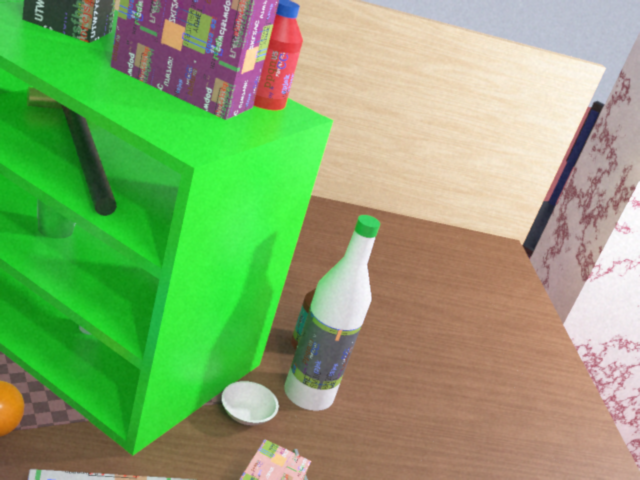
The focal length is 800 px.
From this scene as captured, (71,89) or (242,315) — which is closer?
(71,89)

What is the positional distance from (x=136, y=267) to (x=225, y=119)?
27.9cm

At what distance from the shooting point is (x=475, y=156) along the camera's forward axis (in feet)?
5.595

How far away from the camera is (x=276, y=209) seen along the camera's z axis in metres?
0.991

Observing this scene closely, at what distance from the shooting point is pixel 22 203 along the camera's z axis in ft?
3.720

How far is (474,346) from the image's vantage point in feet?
4.603

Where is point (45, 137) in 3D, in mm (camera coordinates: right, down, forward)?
(-359, -134, 1040)

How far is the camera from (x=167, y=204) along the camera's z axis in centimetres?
97.9

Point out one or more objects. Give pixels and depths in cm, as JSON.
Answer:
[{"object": "hammer", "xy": [83, 152], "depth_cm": 98.7}]

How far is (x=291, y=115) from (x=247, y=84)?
80mm

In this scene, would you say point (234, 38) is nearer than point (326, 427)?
Yes

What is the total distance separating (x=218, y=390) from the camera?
1.118 metres

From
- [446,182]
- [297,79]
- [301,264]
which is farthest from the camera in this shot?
[446,182]

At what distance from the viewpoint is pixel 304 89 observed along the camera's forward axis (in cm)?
160.5

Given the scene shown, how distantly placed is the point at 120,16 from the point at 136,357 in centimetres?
39.6

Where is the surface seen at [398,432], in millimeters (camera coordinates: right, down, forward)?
(114, 280, 1159)

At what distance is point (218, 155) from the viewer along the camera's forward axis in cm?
83.0

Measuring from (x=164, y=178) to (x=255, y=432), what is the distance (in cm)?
36.3
